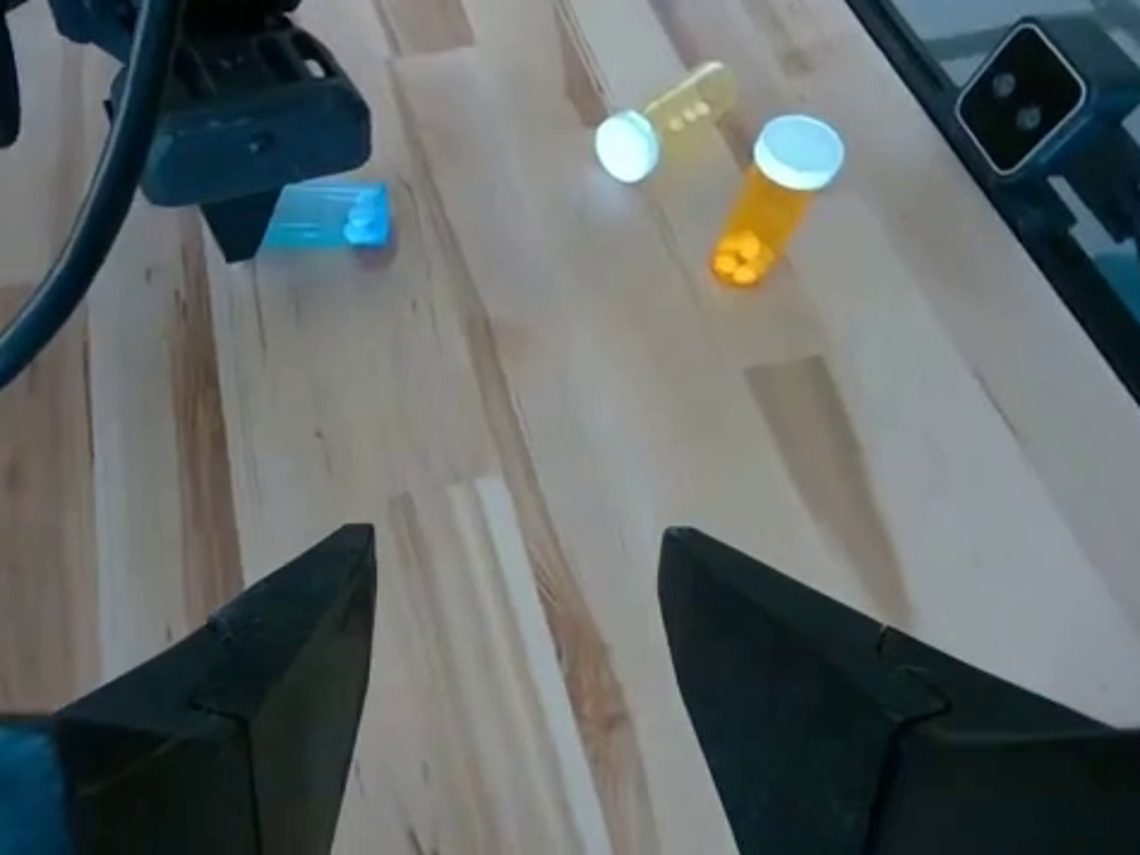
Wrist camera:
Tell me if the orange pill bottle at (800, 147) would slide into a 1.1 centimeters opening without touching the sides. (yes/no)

no

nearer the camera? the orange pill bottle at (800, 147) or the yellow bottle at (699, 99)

orange pill bottle

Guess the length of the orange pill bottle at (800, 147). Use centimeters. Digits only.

6.5

